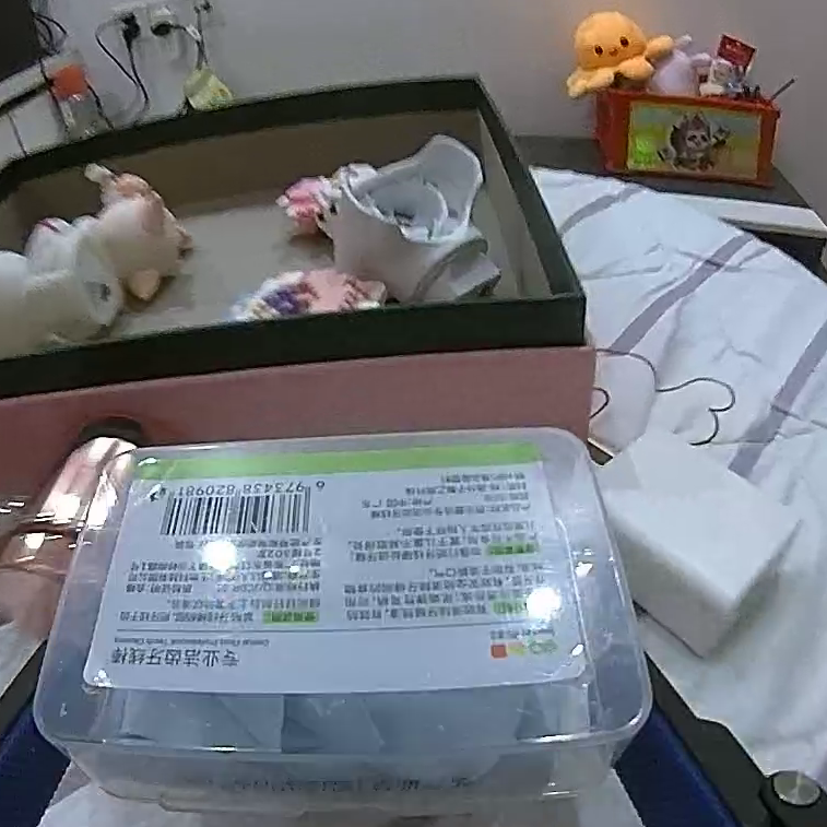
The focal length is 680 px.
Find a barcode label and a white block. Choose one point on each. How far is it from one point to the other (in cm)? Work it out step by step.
Barcode label: pixel (352, 606), depth: about 9.2 cm
White block: pixel (701, 541), depth: about 13.7 cm
Difference across the image: about 8.1 cm
Depth difference = 13.7 - 9.2 = 4.5 cm
Distance = sqrt(difference across the image^2 + depth difference^2) = sqrt(8.1^2 + 4.5^2) = 9.3 cm
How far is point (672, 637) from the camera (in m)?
0.142
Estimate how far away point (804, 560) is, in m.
0.147
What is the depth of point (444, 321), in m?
0.151
